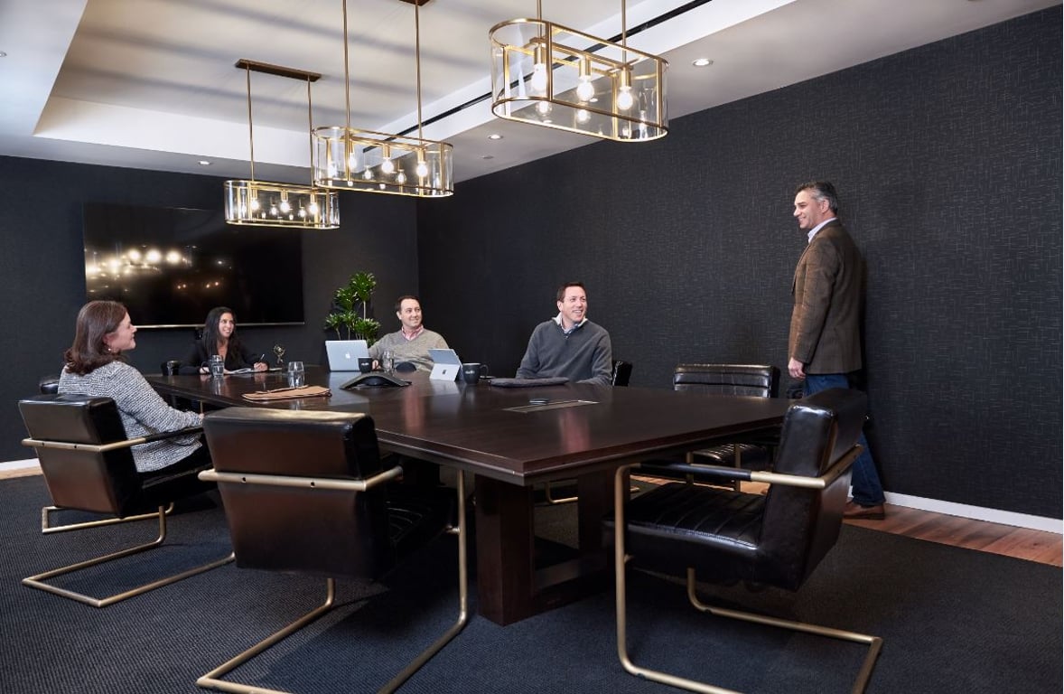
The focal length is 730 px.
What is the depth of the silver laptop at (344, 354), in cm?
472.3
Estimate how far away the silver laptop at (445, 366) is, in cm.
400.4
